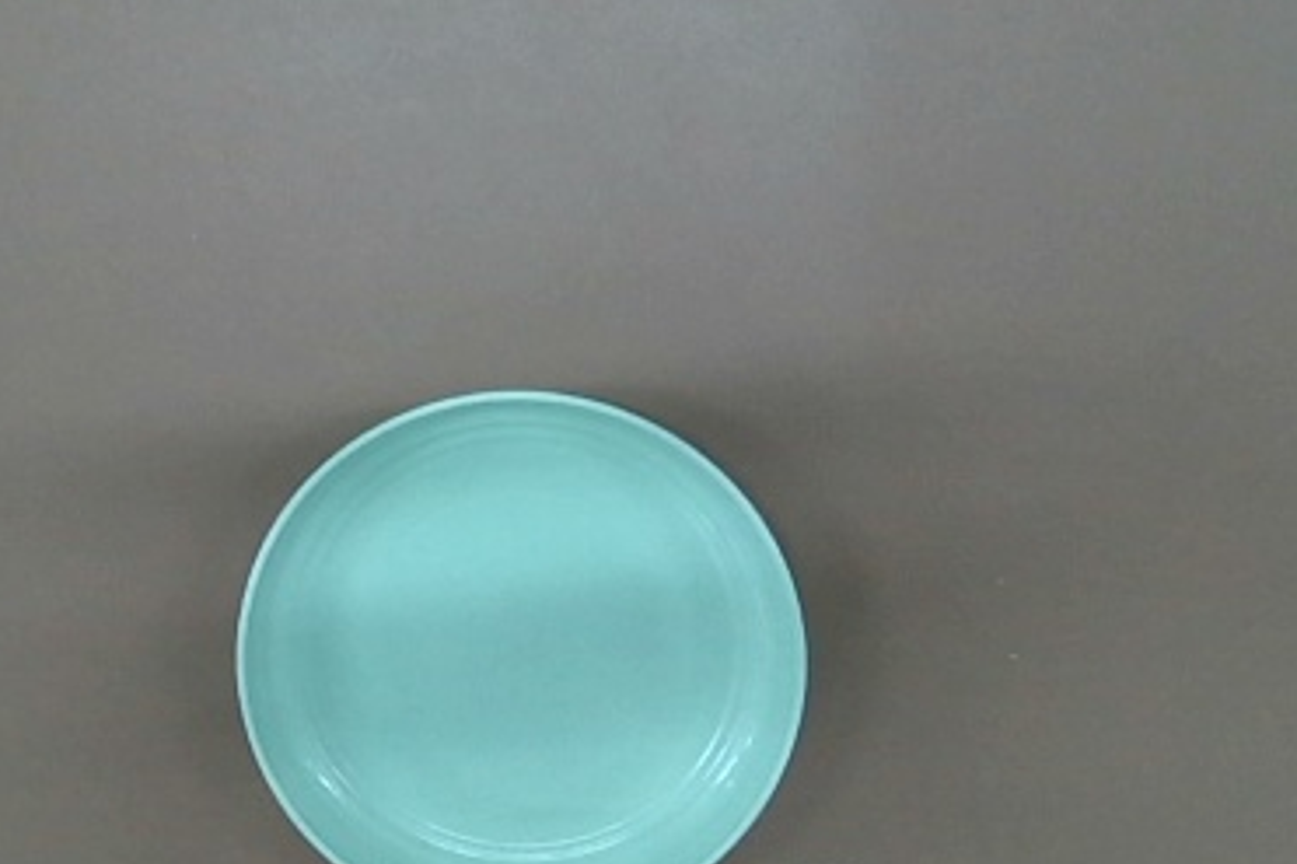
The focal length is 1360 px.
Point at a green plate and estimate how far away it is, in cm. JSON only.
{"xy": [522, 634], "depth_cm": 48.9}
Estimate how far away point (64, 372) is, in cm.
48.7
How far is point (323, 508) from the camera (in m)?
0.47
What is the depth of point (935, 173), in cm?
46.5
